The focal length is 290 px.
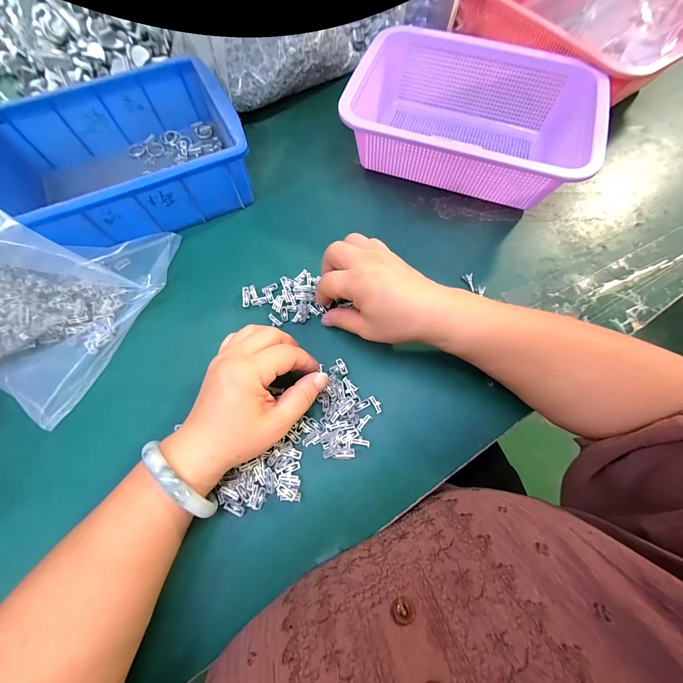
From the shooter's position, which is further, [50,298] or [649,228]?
[649,228]

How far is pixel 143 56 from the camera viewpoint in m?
0.396

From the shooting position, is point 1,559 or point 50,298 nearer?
point 1,559

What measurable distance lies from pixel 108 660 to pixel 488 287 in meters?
0.407

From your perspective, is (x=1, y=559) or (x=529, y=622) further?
(x=1, y=559)

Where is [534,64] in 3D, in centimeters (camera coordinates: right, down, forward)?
(22.5, -32.2, 33.8)

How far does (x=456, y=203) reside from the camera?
0.351 m

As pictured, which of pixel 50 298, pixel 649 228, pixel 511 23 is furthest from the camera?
pixel 511 23

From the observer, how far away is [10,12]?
16.69 inches

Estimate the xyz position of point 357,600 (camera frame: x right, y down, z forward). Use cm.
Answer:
(1.0, 16.1, 18.0)

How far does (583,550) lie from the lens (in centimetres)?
16.4

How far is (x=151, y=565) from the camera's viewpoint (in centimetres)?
18.2

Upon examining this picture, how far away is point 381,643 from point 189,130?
54.4 centimetres

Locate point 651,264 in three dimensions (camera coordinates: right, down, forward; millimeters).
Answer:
(338, -84, 317)

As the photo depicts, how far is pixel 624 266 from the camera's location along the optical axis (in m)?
0.315

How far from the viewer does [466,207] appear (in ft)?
1.140

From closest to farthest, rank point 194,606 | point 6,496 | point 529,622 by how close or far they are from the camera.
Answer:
1. point 529,622
2. point 194,606
3. point 6,496

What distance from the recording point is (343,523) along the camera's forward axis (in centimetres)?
23.1

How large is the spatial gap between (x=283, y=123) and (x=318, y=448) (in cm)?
42.6

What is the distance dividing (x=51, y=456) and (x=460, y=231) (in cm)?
45.3

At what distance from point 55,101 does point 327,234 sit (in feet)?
1.062

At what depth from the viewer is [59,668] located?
5.94 inches

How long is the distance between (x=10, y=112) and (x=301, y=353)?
41.1 cm
